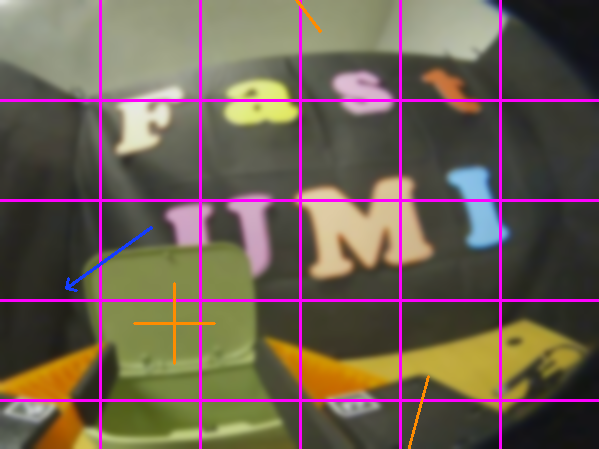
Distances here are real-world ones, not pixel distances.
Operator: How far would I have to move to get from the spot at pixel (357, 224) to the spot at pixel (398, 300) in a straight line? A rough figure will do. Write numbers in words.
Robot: Twenty-eight centimetres.
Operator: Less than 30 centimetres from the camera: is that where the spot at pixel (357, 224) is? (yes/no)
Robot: No.
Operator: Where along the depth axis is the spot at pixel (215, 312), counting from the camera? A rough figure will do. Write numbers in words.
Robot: Thirty-two centimetres.
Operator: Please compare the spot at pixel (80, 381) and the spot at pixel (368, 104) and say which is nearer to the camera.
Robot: The spot at pixel (80, 381).
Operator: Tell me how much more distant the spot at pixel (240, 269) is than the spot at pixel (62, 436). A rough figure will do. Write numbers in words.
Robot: Twenty-nine centimetres.
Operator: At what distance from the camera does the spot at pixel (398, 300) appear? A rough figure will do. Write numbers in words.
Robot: Eighty-two centimetres.
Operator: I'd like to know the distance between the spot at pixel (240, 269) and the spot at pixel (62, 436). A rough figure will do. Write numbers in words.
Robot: Thirty centimetres.
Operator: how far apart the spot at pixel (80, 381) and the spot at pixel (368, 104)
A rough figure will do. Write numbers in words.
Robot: One hundred three centimetres.
